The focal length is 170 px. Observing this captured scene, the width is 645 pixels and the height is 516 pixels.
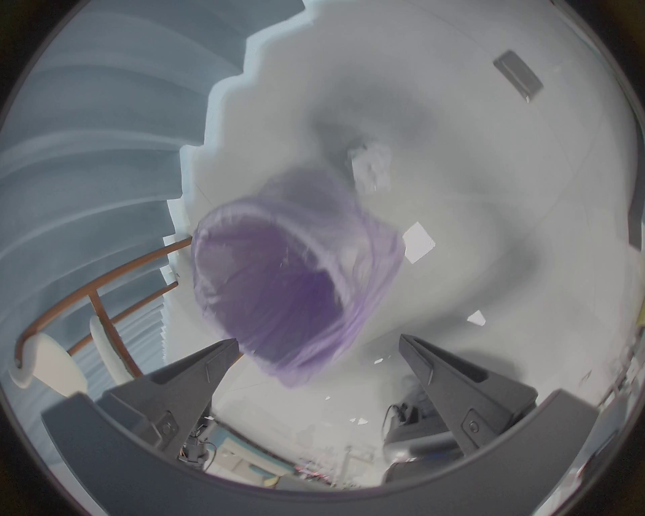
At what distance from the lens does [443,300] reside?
1.153 ft

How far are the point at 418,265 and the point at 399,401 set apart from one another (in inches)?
22.37

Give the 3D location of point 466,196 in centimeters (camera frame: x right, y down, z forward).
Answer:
(28.5, -12.3, 26.9)

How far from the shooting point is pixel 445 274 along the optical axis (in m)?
0.333

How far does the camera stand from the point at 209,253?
216 mm

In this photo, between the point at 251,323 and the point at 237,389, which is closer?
the point at 251,323

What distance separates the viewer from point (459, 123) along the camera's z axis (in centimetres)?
22.3

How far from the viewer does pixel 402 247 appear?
34.8 centimetres

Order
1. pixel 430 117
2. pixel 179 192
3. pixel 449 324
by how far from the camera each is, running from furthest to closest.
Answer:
pixel 179 192
pixel 449 324
pixel 430 117

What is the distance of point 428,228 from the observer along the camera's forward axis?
317 millimetres

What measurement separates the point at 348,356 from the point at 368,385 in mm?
170

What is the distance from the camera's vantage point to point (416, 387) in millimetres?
466

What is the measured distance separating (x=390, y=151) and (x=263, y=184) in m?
0.296

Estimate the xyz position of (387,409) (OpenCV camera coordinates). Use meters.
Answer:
(0.272, 0.619, 0.547)

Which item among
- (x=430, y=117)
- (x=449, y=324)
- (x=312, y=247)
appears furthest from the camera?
(x=449, y=324)

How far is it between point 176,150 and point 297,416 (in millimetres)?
1381

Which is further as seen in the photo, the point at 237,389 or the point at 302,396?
the point at 237,389

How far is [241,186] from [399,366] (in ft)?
2.292

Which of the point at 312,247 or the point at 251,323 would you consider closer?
the point at 312,247

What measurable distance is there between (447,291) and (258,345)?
40.6 cm

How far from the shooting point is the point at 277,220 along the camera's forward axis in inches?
5.99

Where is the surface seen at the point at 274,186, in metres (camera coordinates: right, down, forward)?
(-0.111, -0.173, 0.390)

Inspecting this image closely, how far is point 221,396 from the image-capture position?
3.961 ft
